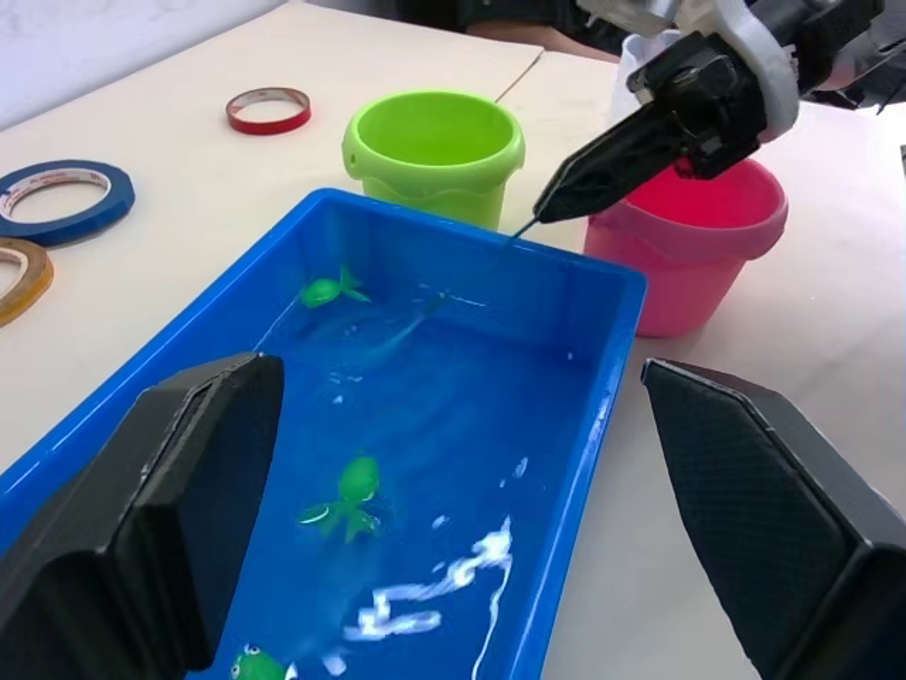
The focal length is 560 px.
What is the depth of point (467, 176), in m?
0.329
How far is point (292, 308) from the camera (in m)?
0.328
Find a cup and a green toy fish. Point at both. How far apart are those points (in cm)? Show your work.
Cup: at (432, 152), depth ≈ 39.6 cm
Green toy fish: at (360, 480), depth ≈ 25.8 cm
Difference across the image ≈ 20.1 cm
Depth difference = 39.6 - 25.8 = 13.8 cm
Total distance = √(difference across the image² + depth difference²) = √(20.1² + 13.8²) = 24.4 cm
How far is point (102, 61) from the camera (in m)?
0.633
